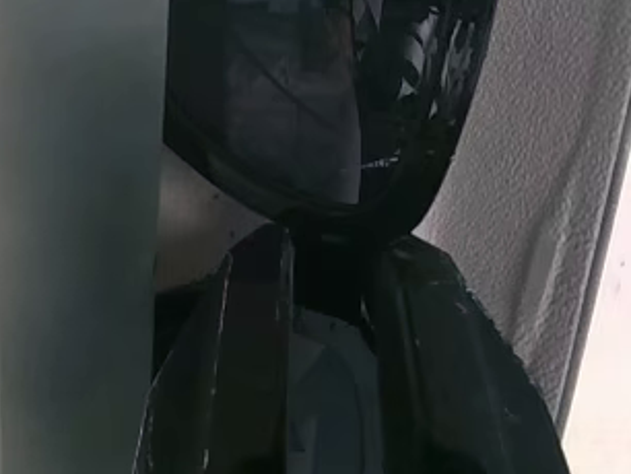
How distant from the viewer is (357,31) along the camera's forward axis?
0.11 meters

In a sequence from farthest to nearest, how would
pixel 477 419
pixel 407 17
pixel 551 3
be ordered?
pixel 551 3
pixel 407 17
pixel 477 419

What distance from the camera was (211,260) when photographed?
0.15m

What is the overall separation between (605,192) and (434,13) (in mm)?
42

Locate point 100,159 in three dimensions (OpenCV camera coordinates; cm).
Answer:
(-2.9, -1.0, 10.7)

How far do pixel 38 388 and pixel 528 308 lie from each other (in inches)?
3.16

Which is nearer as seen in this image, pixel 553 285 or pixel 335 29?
pixel 335 29

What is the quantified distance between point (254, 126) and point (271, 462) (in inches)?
2.18

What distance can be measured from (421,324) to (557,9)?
0.06m

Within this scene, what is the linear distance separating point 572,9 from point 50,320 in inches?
3.58

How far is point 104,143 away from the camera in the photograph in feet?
0.35

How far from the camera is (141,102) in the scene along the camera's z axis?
0.347 feet

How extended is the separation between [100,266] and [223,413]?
3.8cm

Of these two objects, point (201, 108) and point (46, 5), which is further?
point (201, 108)

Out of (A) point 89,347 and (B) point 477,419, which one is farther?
(A) point 89,347

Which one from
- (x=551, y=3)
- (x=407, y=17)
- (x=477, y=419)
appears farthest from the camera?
(x=551, y=3)

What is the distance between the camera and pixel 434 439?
8.2cm

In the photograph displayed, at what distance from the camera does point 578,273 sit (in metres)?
0.13

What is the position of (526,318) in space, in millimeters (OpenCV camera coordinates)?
(35, 13, 141)

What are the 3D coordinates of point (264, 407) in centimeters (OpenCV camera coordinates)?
(-0.5, 1.7, 8.5)

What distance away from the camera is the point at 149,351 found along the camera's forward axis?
0.12 metres

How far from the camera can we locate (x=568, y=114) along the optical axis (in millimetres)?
130

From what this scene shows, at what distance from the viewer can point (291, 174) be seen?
4.77 inches
